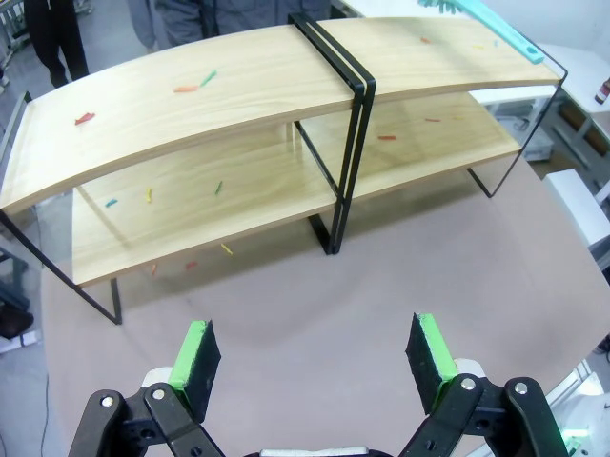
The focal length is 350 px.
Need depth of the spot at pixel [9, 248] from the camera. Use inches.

57.4 inches

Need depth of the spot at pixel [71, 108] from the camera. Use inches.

12.9 inches

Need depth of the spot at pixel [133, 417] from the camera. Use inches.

3.3 inches

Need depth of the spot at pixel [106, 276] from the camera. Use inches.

16.5 inches

